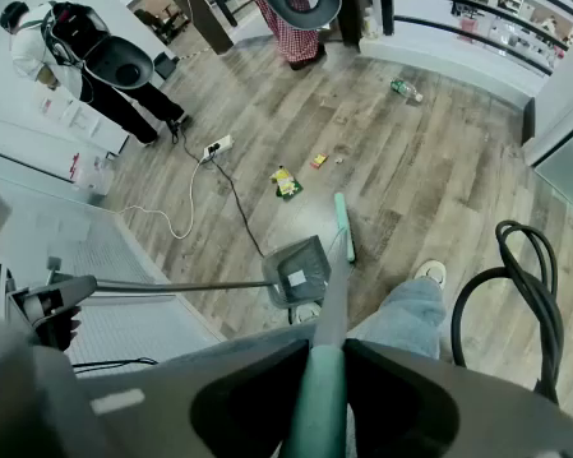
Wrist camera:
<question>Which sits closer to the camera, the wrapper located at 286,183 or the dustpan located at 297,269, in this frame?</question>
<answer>Should be the dustpan.</answer>
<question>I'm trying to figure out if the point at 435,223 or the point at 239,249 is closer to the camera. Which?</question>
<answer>The point at 435,223 is the nearer one.</answer>
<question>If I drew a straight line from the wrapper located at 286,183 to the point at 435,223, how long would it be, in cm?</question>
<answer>roughly 63.9 centimetres</answer>
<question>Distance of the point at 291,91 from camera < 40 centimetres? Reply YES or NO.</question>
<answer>NO</answer>
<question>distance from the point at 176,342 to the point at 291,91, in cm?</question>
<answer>Around 140.3 centimetres, point to point.</answer>
